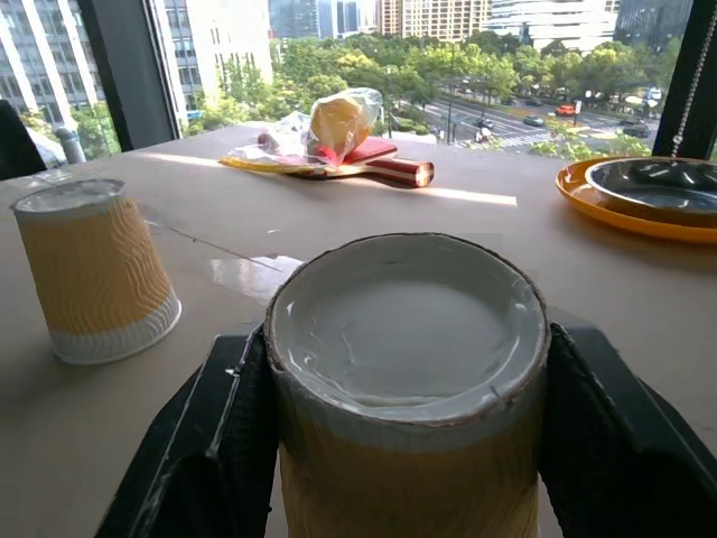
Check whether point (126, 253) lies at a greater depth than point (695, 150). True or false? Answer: false
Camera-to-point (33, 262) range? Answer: 23.3 cm
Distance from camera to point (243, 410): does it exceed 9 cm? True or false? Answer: false
